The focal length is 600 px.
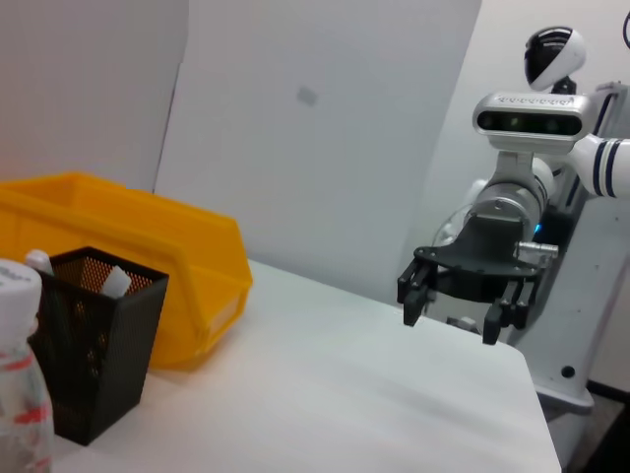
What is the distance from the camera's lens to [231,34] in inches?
34.70

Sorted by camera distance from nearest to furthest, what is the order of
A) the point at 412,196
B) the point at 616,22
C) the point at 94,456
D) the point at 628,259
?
the point at 94,456 < the point at 412,196 < the point at 628,259 < the point at 616,22

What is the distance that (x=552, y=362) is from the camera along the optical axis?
209.3 centimetres

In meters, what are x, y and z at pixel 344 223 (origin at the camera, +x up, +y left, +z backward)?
(0.024, -0.054, -0.903)

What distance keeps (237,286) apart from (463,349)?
33.0 cm

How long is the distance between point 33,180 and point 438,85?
1.786 ft

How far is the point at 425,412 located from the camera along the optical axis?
0.580 metres

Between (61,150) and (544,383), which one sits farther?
(544,383)

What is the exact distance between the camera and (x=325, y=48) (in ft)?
2.819

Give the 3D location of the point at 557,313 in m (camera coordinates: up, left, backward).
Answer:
(-0.257, -0.854, -2.074)

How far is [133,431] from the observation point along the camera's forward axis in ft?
1.431

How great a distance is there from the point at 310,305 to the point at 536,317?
1580 millimetres

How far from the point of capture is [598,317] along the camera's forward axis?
198.2 centimetres

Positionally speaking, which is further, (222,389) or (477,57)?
(477,57)

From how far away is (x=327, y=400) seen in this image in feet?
1.808

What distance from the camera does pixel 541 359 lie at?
2.121 meters

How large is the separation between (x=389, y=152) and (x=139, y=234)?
480 millimetres

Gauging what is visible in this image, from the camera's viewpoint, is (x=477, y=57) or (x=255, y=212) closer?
(x=255, y=212)

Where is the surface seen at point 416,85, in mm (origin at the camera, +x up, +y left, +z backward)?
(217, -152, -848)

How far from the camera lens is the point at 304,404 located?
0.534 m

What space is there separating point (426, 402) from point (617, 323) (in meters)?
2.353

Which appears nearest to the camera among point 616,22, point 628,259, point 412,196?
point 412,196

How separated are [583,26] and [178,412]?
7.760ft
